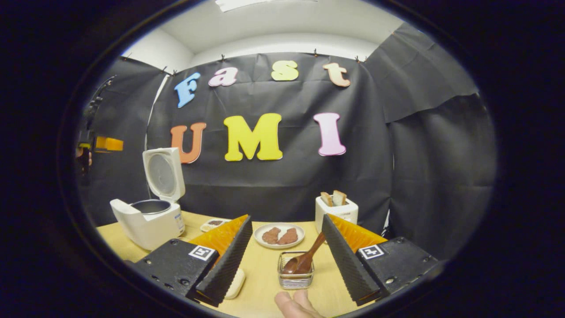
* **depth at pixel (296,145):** 68 cm
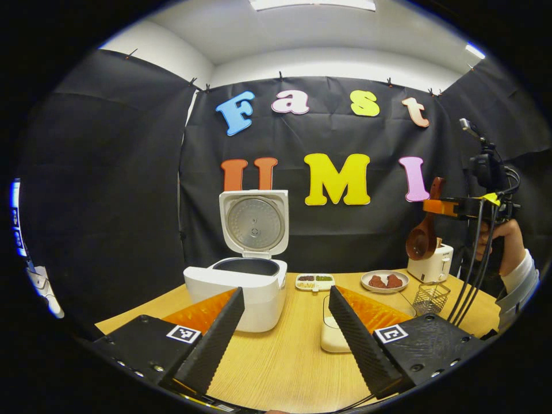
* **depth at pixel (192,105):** 94 cm
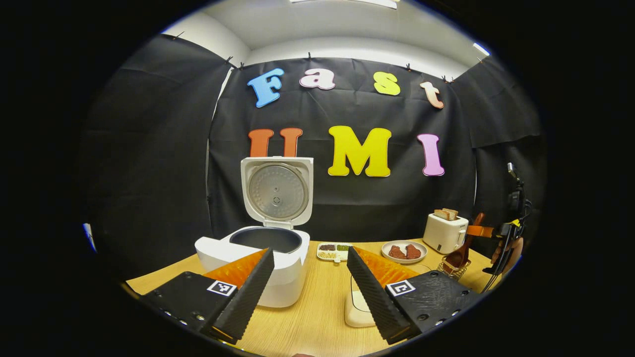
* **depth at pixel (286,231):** 43 cm
